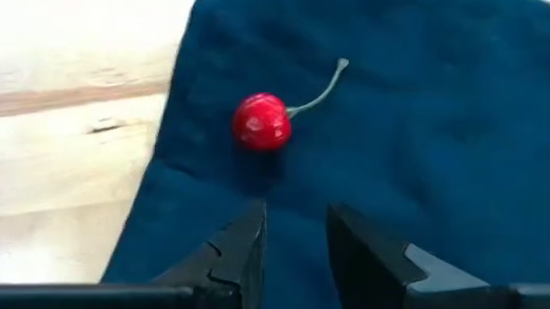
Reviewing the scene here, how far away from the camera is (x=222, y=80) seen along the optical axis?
0.444 ft

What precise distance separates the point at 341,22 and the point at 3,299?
133 mm

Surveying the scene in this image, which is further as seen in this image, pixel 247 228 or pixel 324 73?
pixel 324 73

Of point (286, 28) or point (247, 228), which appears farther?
point (286, 28)

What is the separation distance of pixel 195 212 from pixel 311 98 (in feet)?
0.209

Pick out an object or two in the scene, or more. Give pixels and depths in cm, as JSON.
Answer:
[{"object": "red cherry", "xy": [260, 122], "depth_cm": 12.5}, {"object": "dark navy cloth", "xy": [436, 124], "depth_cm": 13.3}]

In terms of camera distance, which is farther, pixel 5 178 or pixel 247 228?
pixel 5 178

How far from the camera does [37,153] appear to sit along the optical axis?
0.476 ft

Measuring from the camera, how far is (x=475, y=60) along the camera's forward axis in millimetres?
135

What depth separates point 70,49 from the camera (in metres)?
0.148

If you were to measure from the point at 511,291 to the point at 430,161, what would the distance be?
0.328ft

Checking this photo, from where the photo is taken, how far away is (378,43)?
136mm

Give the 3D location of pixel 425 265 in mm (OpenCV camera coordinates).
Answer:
(29, 21, 65)

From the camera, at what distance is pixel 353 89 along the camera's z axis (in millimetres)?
136

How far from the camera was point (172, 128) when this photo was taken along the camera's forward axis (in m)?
0.140

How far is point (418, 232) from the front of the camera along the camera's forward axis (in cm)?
12.4

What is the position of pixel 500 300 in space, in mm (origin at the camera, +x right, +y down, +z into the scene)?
(25, 16, 38)

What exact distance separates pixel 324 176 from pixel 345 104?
30 mm
